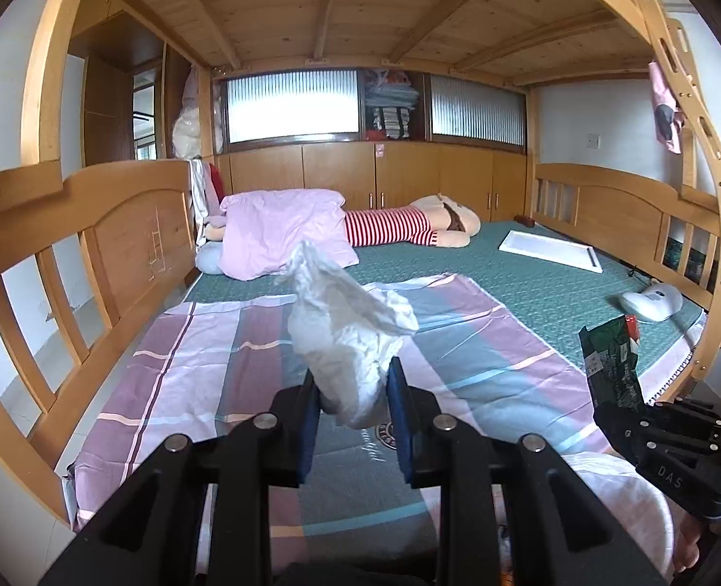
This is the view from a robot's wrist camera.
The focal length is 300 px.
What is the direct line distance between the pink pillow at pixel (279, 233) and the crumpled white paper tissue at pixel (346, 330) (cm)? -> Approximately 99.1 centimeters.
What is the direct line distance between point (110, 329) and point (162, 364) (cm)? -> Approximately 14.8 centimeters.
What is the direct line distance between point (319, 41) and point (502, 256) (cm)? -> Approximately 118.6 centimeters.
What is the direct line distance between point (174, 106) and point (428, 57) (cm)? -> Approximately 141.3 centimeters.
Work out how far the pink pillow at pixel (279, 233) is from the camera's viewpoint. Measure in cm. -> Approximately 102.8 centimeters.
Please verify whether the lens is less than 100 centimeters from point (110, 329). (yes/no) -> Yes.
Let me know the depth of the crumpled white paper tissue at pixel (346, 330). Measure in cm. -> Approximately 10.7 centimeters.
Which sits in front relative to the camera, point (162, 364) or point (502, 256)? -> Point (162, 364).
